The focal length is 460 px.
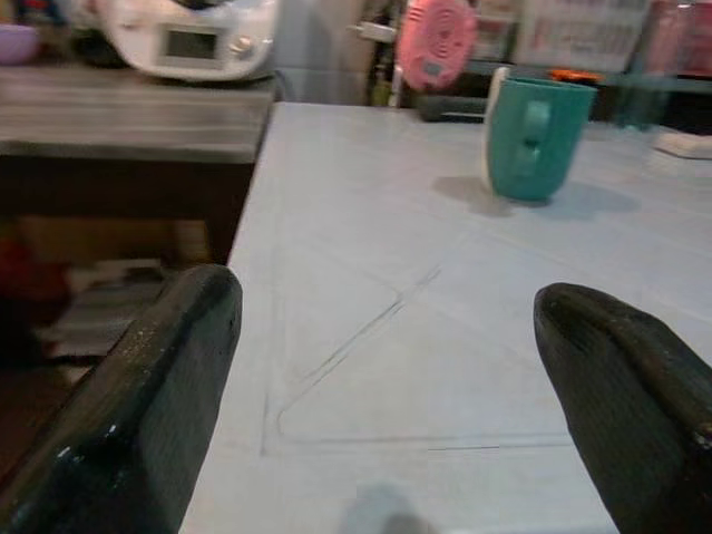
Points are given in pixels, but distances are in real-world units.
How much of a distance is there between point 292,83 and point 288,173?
81.1 cm

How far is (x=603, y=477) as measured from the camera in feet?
0.246

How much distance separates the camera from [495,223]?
1.125 ft

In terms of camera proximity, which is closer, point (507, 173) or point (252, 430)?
point (252, 430)

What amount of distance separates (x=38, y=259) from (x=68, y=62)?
1.436 ft

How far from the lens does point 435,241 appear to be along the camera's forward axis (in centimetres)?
30.8

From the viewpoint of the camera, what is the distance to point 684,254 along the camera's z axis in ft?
1.048

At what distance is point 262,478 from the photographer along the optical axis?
0.141m

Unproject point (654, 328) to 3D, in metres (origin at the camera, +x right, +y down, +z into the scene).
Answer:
(0.049, 0.010, 0.073)

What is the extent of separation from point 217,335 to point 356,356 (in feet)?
0.387

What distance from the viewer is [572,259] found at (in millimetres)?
297

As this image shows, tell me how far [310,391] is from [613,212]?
33.4 centimetres

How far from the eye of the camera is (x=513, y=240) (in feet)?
1.044

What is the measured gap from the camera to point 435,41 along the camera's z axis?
2.320 ft

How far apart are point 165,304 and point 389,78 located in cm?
83.0

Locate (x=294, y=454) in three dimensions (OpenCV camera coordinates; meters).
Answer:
(-0.020, 0.062, 0.150)

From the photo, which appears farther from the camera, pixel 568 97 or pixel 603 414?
pixel 568 97

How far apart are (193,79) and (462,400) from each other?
31.25 inches

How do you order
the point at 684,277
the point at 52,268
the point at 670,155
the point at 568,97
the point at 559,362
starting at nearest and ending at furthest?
the point at 559,362
the point at 684,277
the point at 568,97
the point at 670,155
the point at 52,268

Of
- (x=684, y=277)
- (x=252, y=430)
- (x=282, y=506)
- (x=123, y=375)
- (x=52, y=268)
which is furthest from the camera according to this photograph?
(x=52, y=268)

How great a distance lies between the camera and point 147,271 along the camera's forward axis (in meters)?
1.031

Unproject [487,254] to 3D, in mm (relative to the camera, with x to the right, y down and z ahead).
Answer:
(86, -8, 296)

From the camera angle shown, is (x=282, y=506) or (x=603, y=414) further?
(x=282, y=506)
